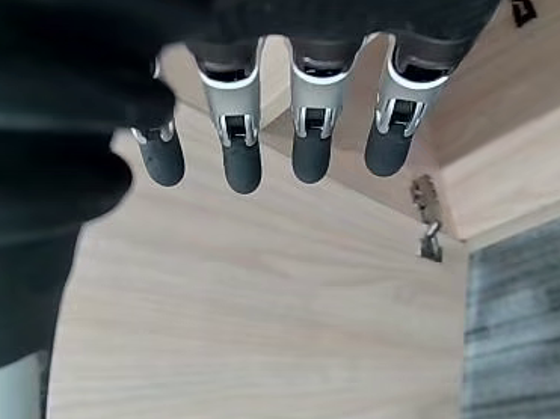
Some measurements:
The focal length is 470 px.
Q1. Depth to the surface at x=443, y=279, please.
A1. 556 mm.

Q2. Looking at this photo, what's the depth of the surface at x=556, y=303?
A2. 602 mm.

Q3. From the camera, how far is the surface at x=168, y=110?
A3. 68 mm.

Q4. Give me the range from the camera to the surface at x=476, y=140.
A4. 651 mm.

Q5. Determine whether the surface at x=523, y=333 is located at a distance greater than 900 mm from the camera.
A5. No.

